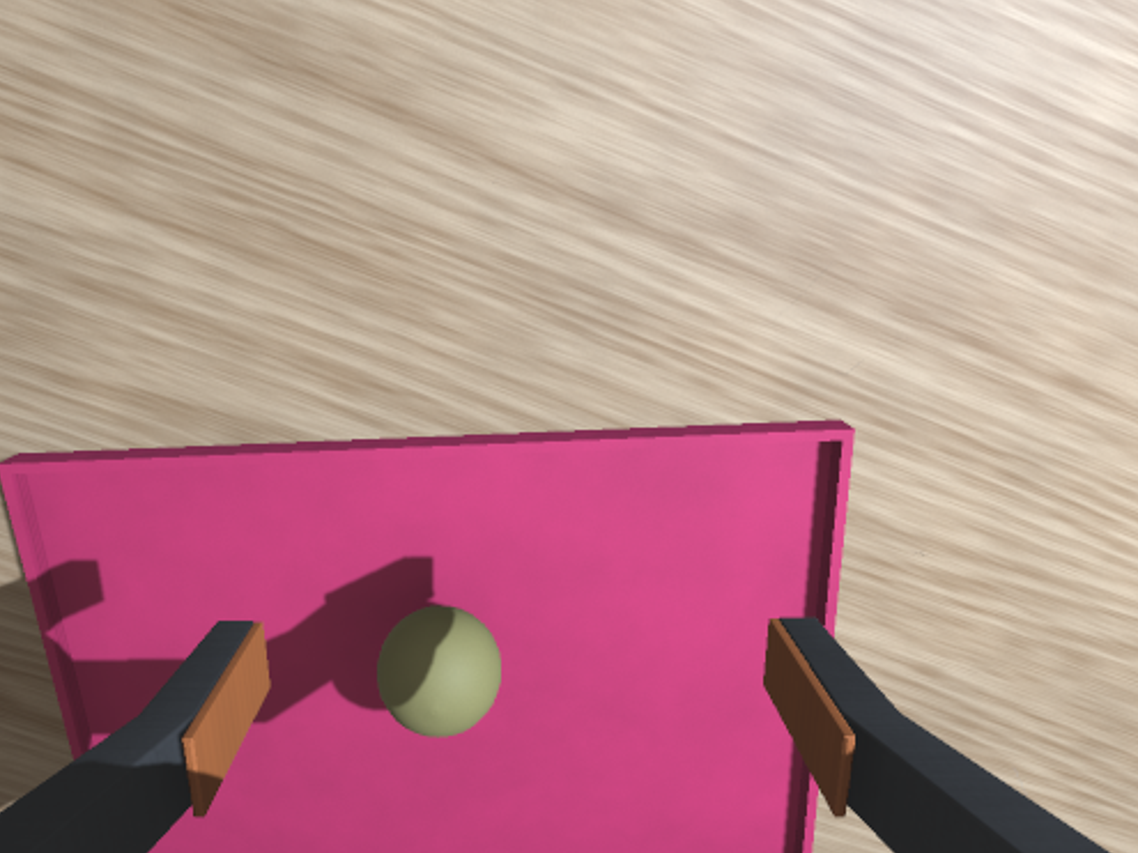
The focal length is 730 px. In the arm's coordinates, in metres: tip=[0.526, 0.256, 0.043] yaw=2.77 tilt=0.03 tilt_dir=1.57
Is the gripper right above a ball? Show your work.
Ball: pixel (440, 672)
Spot straight below the gripper: (508, 451)
Error right in the image ~ -0.023 m
Error up in the image ~ -0.060 m
Image right, in the arm's axes = (cos(yaw), sin(yaw)) = (cos(2.77), sin(2.77)) = (-0.932, 0.363)
Image up, in the arm's axes = (-sin(yaw), cos(yaw)) = (-0.363, -0.932)
Move = error right * image right + error up * image up = -0.023 * (-0.932, 0.363) + (-0.060) * (-0.363, -0.932) = (0.043, 0.048) m
Target = tip + move = (0.526, 0.256) + (0.043, 0.048) = (0.569, 0.304) m
Distance to move = sqrt(0.043**2 + 0.048**2) = 0.064 m
Lined up (within 0.02 m)? 0.064 >= 0.02, so no
